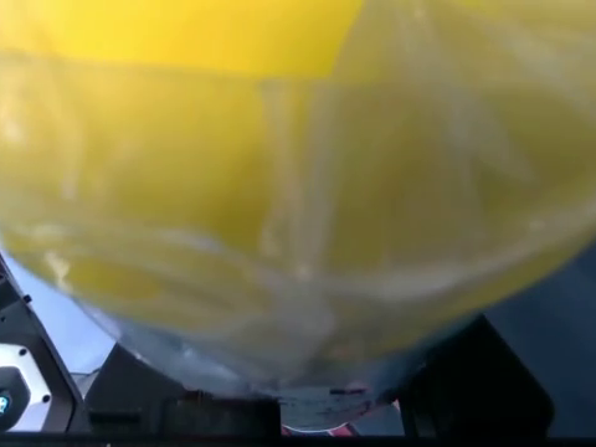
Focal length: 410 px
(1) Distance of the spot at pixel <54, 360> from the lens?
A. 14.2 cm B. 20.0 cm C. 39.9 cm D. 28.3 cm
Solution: C. 39.9 cm
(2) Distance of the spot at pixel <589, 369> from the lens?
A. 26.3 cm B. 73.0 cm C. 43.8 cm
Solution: A. 26.3 cm
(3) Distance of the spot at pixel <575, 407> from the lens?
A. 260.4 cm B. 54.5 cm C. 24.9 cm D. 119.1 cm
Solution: C. 24.9 cm
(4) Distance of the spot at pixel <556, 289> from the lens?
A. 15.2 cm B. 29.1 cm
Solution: B. 29.1 cm
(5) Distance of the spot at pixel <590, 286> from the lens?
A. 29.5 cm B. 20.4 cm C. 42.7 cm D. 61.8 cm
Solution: A. 29.5 cm
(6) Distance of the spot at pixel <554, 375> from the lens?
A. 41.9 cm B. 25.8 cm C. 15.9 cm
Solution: B. 25.8 cm
